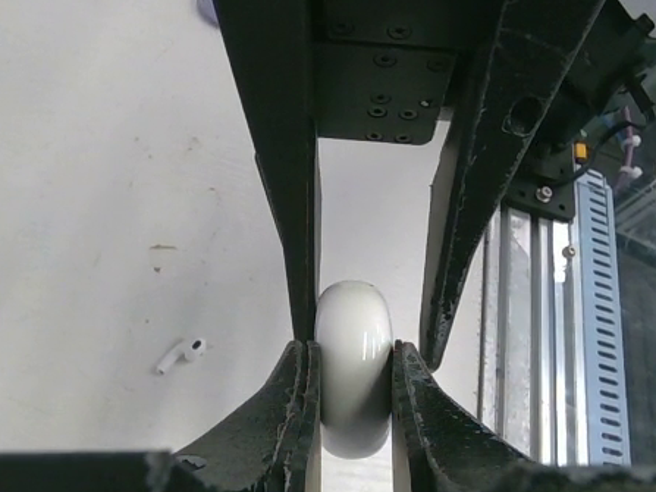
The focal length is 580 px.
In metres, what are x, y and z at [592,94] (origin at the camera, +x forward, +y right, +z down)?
(0.444, 0.206, -0.118)

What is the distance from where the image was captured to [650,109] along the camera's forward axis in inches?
16.83

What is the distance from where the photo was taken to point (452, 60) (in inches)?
6.06

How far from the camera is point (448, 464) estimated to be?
0.071 metres

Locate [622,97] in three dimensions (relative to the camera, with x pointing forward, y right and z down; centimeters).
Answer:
(44.7, 23.2, -11.7)

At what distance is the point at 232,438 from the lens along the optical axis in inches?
3.33

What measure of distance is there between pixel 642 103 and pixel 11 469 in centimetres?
48.3

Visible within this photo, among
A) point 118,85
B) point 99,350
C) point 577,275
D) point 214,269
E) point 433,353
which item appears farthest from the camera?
point 577,275

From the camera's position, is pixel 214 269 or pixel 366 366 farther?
pixel 214 269

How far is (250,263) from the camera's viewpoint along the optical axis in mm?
397

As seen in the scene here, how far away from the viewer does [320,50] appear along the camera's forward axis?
0.510 ft

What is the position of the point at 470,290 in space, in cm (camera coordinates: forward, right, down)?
(43.8, 11.0, 3.4)

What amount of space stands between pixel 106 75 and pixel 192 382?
236 millimetres

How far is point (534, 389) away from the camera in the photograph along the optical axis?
0.414 metres

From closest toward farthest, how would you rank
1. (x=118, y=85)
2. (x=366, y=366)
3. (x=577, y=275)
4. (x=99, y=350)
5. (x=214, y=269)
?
(x=366, y=366), (x=99, y=350), (x=214, y=269), (x=118, y=85), (x=577, y=275)

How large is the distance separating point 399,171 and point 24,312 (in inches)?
11.29

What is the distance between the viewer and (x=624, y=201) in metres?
0.533

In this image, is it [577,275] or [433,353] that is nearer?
[433,353]

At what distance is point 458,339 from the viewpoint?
0.415 metres

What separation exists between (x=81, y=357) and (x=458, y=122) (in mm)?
280

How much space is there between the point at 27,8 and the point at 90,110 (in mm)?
99

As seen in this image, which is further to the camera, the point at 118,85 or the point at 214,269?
the point at 118,85
